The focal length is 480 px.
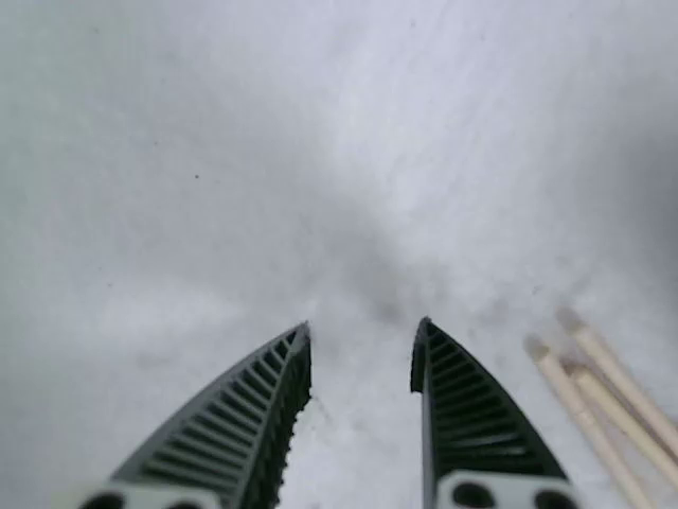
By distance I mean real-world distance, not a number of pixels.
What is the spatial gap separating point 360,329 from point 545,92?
3.21 inches

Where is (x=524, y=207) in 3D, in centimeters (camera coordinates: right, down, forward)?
(5.1, -1.3, 13.3)

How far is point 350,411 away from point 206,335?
1.90 inches

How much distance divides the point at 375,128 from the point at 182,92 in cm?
5.3

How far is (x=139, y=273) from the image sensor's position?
0.452 ft

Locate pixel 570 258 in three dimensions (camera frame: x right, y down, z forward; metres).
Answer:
(0.065, 0.001, 0.135)

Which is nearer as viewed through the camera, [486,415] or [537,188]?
[486,415]

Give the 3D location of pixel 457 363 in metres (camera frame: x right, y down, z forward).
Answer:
(0.026, 0.023, 0.104)

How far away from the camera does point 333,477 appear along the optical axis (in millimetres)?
147

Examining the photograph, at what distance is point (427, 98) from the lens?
0.421 feet

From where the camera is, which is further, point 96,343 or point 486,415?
point 96,343

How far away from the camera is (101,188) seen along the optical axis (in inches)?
5.27

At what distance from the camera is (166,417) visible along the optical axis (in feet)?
0.475

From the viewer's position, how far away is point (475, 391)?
95 millimetres

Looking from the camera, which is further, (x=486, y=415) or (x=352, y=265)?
(x=352, y=265)

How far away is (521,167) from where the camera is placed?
131 millimetres

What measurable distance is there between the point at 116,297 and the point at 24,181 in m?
0.040

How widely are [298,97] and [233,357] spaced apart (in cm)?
7.7

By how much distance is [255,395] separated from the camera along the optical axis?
98 millimetres

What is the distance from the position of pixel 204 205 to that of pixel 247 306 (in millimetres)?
31

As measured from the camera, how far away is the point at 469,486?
74 mm
